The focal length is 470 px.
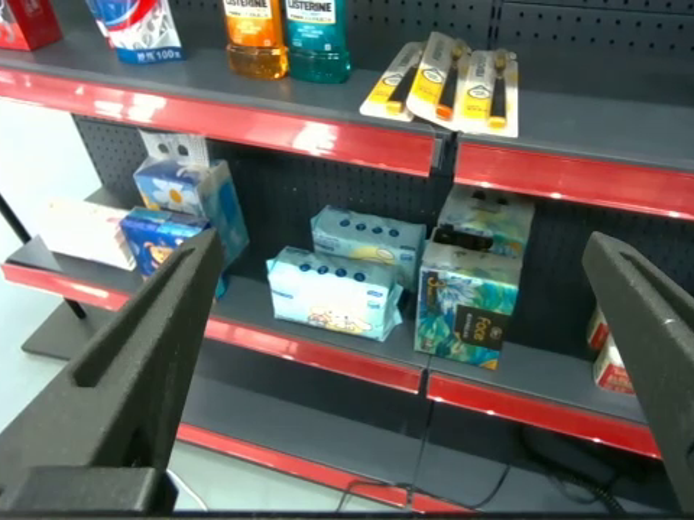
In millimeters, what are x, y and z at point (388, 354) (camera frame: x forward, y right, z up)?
(748, 69, -152)

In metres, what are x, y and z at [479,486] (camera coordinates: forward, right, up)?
(0.937, 0.274, -0.463)

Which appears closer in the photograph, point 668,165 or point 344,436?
point 668,165

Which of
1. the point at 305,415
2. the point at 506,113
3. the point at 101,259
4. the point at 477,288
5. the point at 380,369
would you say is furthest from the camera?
the point at 305,415

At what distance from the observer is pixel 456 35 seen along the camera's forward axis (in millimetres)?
669

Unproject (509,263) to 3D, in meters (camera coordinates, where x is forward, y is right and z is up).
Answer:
(0.623, 0.222, -0.005)

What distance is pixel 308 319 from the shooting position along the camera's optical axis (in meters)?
0.780

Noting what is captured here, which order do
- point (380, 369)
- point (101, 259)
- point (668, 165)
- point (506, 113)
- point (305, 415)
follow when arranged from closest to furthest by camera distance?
point (668, 165), point (506, 113), point (380, 369), point (101, 259), point (305, 415)

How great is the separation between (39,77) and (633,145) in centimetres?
68.6

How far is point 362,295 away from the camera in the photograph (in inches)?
28.69

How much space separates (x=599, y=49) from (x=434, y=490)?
83.4 cm

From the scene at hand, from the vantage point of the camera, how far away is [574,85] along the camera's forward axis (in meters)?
0.551

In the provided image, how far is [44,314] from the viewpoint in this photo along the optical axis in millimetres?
1528

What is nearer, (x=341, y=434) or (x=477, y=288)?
(x=477, y=288)

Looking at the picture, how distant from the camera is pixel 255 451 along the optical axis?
1.017m

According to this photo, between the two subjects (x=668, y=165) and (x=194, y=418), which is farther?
(x=194, y=418)

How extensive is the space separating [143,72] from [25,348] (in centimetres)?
116.8

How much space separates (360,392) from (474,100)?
777 millimetres

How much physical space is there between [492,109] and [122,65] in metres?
0.465

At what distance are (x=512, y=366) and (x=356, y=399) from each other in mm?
468

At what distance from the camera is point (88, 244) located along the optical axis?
907 mm

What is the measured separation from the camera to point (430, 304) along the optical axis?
668 mm

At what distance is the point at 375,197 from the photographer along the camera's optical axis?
87.6cm
